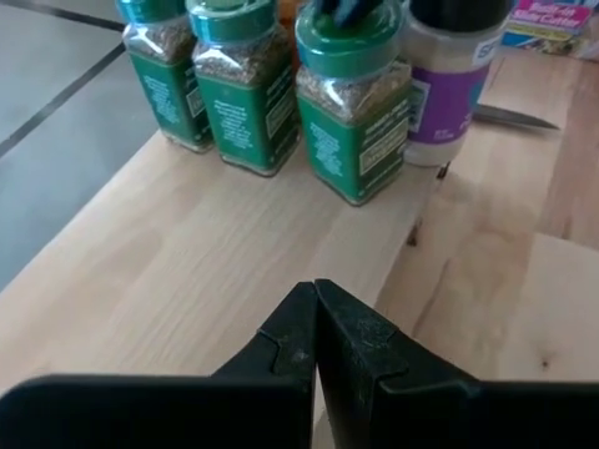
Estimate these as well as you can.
Kindly provide the distance between the spot at [504, 139] and the spot at [125, 87]. I need it in metres. Return JSON.
Answer: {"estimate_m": 1.809}
Please report the distance between the lens and the spot at [125, 87]. I need it in metres. Return JSON.
Answer: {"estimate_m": 1.770}
The spot at [366, 100] — depth in metres? Return JSON.
Answer: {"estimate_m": 0.182}
Tell which is farther away: the spot at [200, 308] or the spot at [287, 159]. Return JSON.
Answer: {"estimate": "spot at [287, 159]"}
Quick check: how far is the spot at [287, 159] from the spot at [21, 281] in metres? Return JSON.
Answer: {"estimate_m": 0.181}
In this picture, how far from the camera is the spot at [21, 281] in metres? Return JSON.
Answer: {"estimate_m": 0.231}
Between the spot at [366, 100] and the spot at [200, 308], how far is it in metres? Return JSON.
Answer: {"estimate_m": 0.134}
